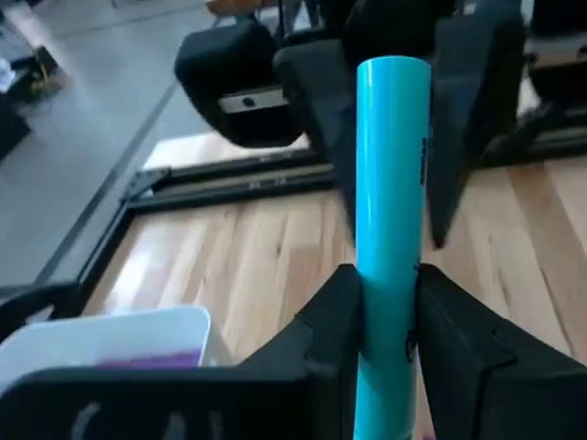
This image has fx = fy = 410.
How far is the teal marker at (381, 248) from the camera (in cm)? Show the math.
Physical span ~ 1.4 cm
Edges: (356, 248), (419, 248)
Span in pixels = 419 - 356 = 63 px
Depth = focal length * physical span / span in pixels = 410 * 1.4 / 63 = 9.1 cm
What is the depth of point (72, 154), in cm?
249.5
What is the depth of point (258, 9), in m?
1.233
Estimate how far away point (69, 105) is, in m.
3.058
